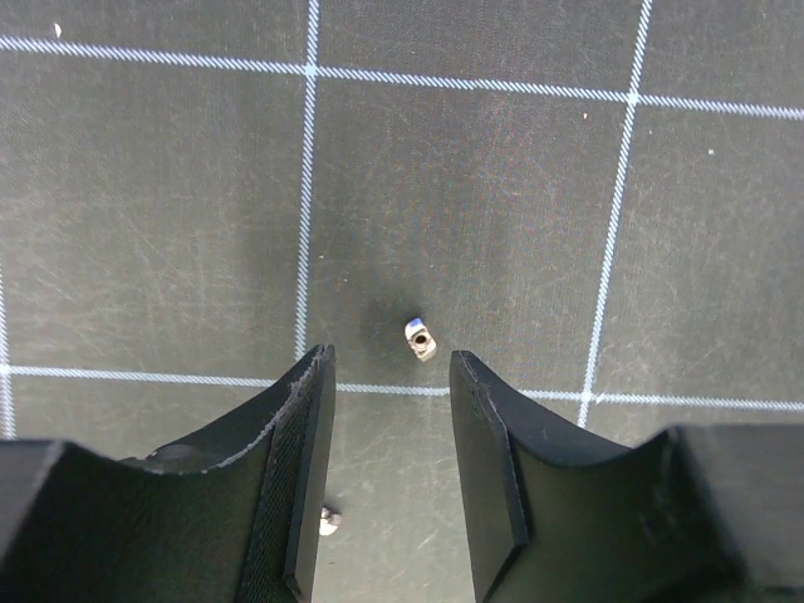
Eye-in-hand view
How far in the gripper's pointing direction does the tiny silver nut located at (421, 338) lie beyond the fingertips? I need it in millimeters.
The tiny silver nut located at (421, 338) is 24 millimeters ahead.
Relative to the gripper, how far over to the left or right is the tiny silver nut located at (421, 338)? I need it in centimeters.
Should be 1.0 centimeters to the right.
